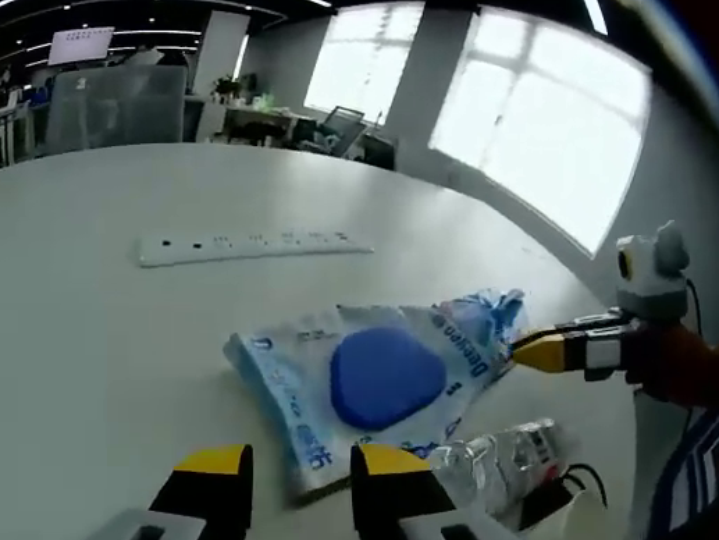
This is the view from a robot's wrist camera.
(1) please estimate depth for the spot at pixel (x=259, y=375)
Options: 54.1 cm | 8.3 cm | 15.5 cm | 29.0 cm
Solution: 15.5 cm
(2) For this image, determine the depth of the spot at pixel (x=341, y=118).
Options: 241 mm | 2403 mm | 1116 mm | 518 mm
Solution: 2403 mm
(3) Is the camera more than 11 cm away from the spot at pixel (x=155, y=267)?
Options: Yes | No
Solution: Yes
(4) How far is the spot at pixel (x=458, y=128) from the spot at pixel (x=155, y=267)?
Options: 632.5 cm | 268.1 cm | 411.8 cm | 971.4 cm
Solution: 268.1 cm
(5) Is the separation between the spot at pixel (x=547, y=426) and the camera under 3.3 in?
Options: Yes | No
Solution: No
